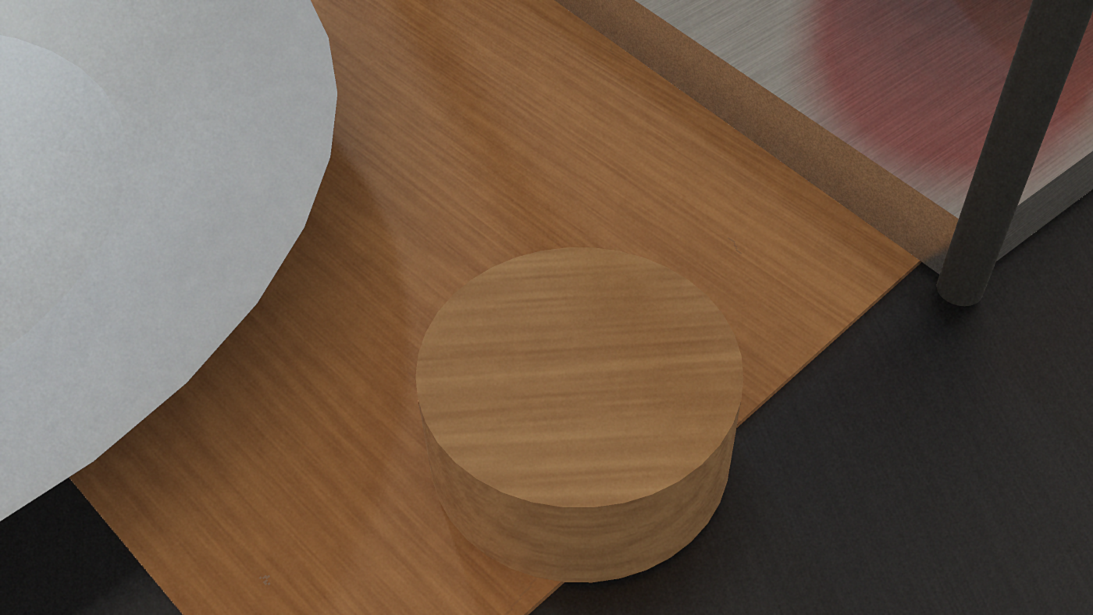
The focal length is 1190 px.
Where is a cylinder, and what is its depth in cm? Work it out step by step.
Position in the image: (579, 412)
Opposite edges: (553, 579), (596, 248)
Size in pixels = √((596 − 553)² + (579 − 248)²) = 334 px
Physical size ≈ 5.3 cm
Distance = focal length × physical size / size in pixels = 1190 × 5.3 / 334 = 18.9 cm
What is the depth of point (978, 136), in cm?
22.2
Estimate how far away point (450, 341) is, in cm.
18.4
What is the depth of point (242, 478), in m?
0.194
